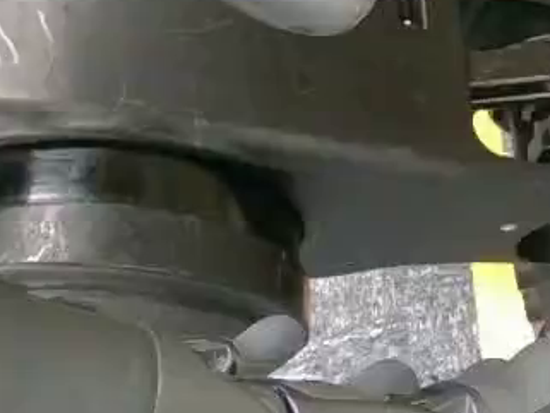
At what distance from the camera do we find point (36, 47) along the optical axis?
205mm

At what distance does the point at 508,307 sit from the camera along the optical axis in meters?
0.756

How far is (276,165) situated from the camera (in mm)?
218

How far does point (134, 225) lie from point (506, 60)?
5.46 inches

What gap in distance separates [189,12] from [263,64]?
25mm

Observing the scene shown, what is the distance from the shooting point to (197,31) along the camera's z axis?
0.706 ft

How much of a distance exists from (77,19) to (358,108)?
0.083 m

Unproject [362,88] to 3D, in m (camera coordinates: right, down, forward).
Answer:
(0.028, -0.037, 0.228)

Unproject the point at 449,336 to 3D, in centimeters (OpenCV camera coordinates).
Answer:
(19.3, 14.3, 80.2)

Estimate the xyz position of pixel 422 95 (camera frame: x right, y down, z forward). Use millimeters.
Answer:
(48, -36, 235)

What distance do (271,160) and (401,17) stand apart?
0.075 meters

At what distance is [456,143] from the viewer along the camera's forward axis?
0.761 ft

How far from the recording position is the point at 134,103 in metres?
0.203

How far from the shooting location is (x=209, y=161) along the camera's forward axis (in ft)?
0.697

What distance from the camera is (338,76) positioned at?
0.227 meters

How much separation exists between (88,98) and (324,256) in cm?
11.1

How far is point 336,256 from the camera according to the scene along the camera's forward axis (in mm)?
278
